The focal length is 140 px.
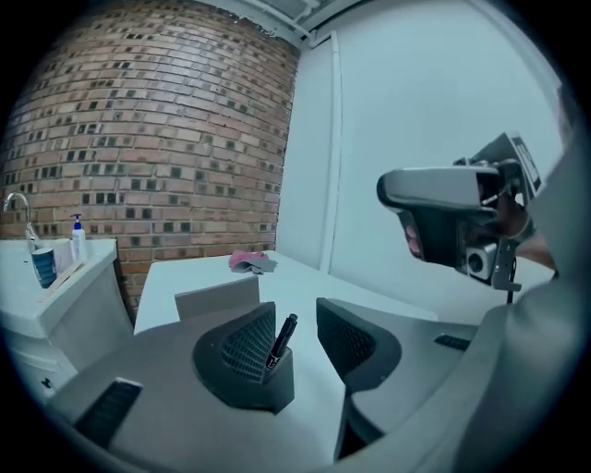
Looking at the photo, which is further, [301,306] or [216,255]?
[216,255]

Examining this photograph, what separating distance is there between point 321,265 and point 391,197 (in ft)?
1.69

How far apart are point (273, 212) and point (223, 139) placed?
490mm

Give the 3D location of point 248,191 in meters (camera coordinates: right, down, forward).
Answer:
(-0.262, -0.241, 0.717)

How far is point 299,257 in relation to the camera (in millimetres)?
723

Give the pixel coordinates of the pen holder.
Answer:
(277, 383)

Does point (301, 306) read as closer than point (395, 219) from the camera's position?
Yes

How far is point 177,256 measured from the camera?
0.53 m

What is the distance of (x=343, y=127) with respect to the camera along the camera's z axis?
20.07 inches

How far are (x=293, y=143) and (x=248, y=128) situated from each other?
0.883 feet

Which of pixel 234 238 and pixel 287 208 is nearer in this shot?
pixel 234 238

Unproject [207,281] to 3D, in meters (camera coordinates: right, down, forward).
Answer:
(-0.277, 0.140, 0.375)

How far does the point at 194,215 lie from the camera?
55.8 cm

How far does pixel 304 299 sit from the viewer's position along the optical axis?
0.36 metres

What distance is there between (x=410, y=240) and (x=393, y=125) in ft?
1.72

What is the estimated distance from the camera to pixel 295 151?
2.408 feet

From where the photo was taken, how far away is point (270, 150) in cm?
74.0

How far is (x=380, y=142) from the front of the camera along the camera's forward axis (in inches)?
16.10

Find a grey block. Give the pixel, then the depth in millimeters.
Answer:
(217, 297), 104 millimeters
